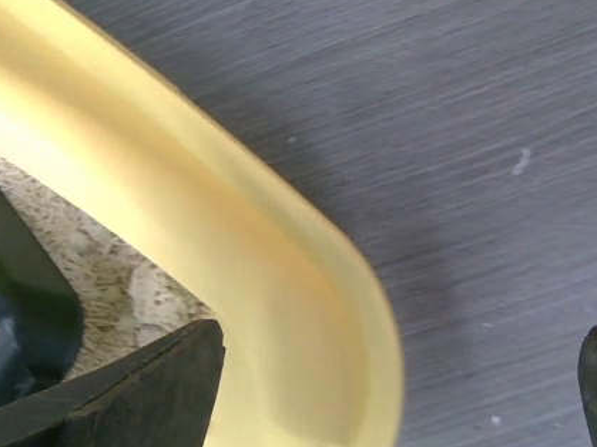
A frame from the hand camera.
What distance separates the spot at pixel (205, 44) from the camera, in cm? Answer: 29.6 cm
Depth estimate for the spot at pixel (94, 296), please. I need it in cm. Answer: 27.7 cm
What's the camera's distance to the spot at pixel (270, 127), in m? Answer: 0.286 m
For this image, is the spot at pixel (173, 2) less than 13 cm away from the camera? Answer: No
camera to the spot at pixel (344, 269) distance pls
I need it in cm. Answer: 19.1 cm
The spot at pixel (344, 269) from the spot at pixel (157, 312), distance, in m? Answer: 0.108 m
